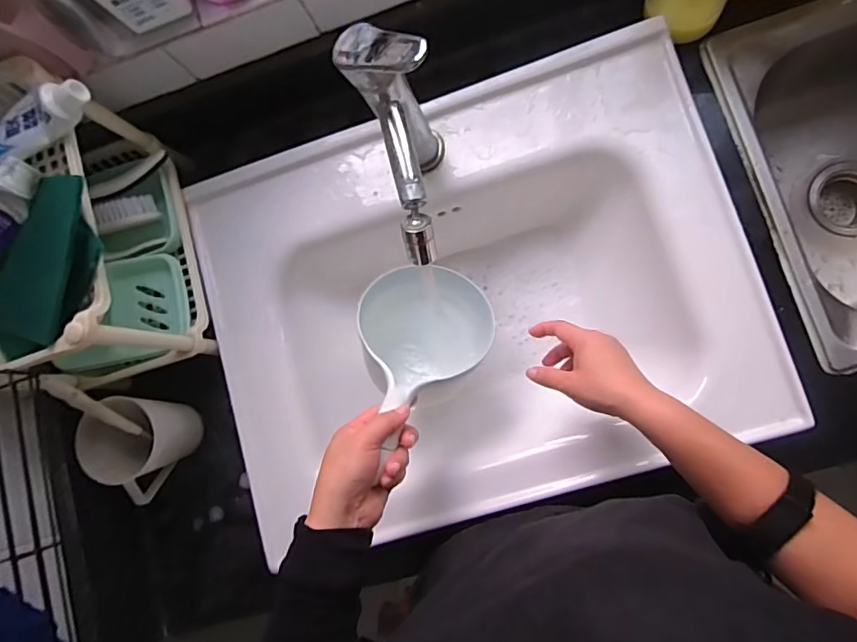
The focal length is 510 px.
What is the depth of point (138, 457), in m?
0.526
